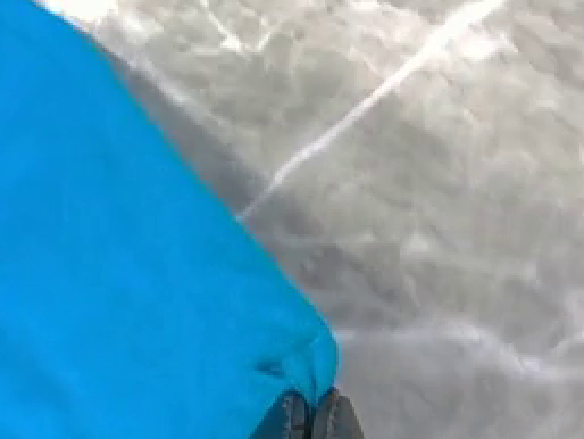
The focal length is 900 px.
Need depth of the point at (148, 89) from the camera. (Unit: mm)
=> The camera is separated from the point at (148, 89) by 255 millimeters.
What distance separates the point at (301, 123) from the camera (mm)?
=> The point at (301, 123) is at a depth of 258 millimeters.
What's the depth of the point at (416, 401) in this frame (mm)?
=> In this image, the depth of the point at (416, 401) is roughly 271 millimeters.
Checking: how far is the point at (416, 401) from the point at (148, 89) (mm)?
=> Measured in 3D, the distance from the point at (416, 401) to the point at (148, 89) is 121 millimeters.
